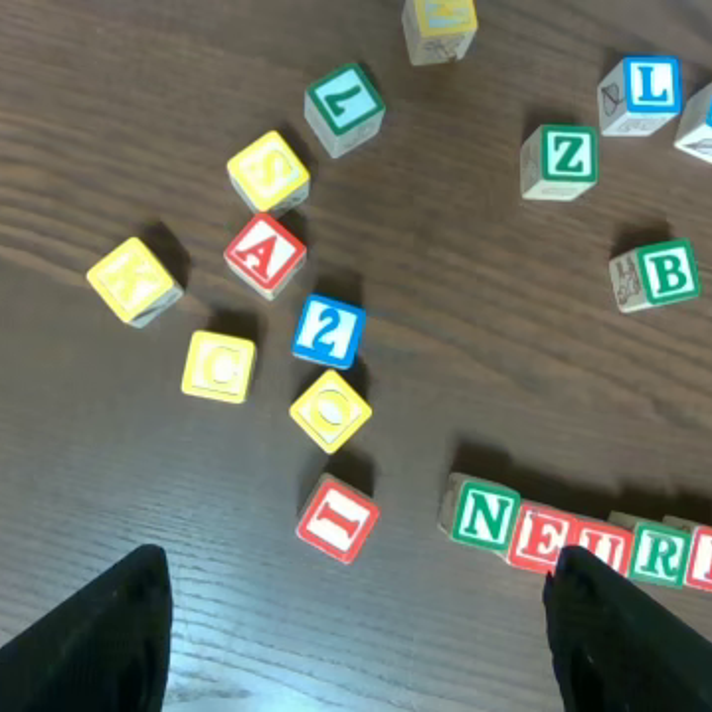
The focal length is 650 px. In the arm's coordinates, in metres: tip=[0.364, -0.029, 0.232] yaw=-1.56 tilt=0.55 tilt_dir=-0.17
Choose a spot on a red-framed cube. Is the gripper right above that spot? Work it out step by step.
Red-framed cube: at (339, 517)
Going straight down, the gripper lands at: (300, 461)
Gap right in the picture ≈ 0.018 m
Gap up in the picture ≈ -0.024 m
Picture right, in the arm's axes = (cos(yaw), sin(yaw)) = (cos(-1.56), sin(-1.56)) = (0.011, -1.000)
Picture up, in the arm's axes = (-sin(yaw), cos(yaw)) = (1.000, 0.011)
Move = gap right × picture right + gap up × picture up = 0.018 × (0.011, -1.000) + (-0.024) × (1.000, 0.011) = (-0.024, -0.018) m
New position = tip + move = (0.364, -0.029) + (-0.024, -0.018) = (0.340, -0.047) m
Distance to move = √((-0.024)² + (-0.018)²) = 0.030 m
Lined up (within 0.02 m)? 0.030 ≥ 0.02, so no
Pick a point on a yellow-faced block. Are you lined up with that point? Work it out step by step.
Yellow-faced block: at (331, 412)
Going straight down, the gripper lands at: (300, 461)
Gap right in the picture ≈ 0.013 m
Gap up in the picture ≈ 0.025 m
Picture right, in the arm's axes = (cos(yaw), sin(yaw)) = (cos(-1.56), sin(-1.56)) = (0.011, -1.000)
Picture up, in the arm's axes = (-sin(yaw), cos(yaw)) = (1.000, 0.011)
Move = gap right × picture right + gap up × picture up = 0.013 × (0.011, -1.000) + 0.025 × (1.000, 0.011) = (0.025, -0.013) m
New position = tip + move = (0.364, -0.029) + (0.025, -0.013) = (0.389, -0.042) m
Distance to move = √(0.025² + (-0.013)²) = 0.028 m
Lined up (within 0.02 m)? 0.028 ≥ 0.02, so no
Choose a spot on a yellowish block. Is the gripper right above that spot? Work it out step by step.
Yellowish block: at (267, 175)
Going straight down, the gripper lands at: (300, 461)
Gap right in the picture ≈ -0.018 m
Gap up in the picture ≈ 0.139 m
Picture right, in the arm's axes = (cos(yaw), sin(yaw)) = (cos(-1.56), sin(-1.56)) = (0.011, -1.000)
Picture up, in the arm's axes = (-sin(yaw), cos(yaw)) = (1.000, 0.011)
Move = gap right × picture right + gap up × picture up = -0.018 × (0.011, -1.000) + 0.139 × (1.000, 0.011) = (0.139, 0.020) m
New position = tip + move = (0.364, -0.029) + (0.139, 0.020) = (0.503, -0.009) m
Distance to move = √(0.139² + 0.020²) = 0.140 m
Lined up (within 0.02 m)? 0.140 ≥ 0.02, so no
